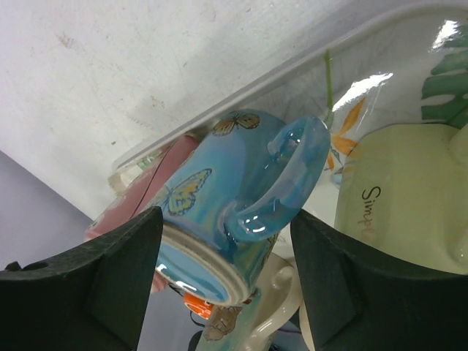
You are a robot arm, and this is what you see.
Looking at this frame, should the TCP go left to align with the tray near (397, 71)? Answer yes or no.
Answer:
No.
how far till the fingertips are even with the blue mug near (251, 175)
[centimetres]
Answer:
Around 2.7 cm forward.
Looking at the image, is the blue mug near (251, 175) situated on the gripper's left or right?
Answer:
Right.
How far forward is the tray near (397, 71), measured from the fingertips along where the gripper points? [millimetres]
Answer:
Around 57 mm to go.
